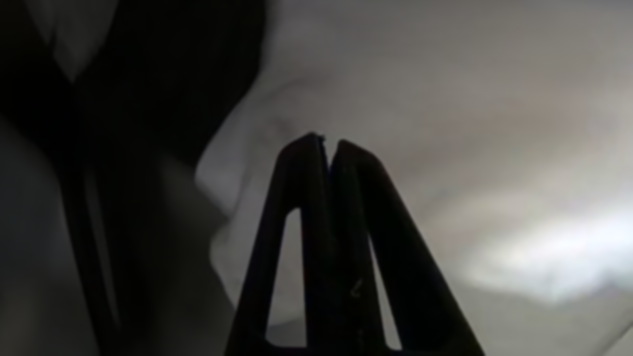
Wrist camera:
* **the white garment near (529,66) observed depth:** 250 mm
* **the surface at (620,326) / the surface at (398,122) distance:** 493 mm
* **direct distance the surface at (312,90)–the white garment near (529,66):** 90 mm
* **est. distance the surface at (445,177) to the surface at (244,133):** 95 mm
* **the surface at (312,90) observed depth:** 284 mm
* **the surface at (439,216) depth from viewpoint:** 274 mm
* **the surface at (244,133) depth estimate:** 301 mm
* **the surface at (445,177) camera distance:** 269 mm
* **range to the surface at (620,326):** 650 mm
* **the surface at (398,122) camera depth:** 272 mm
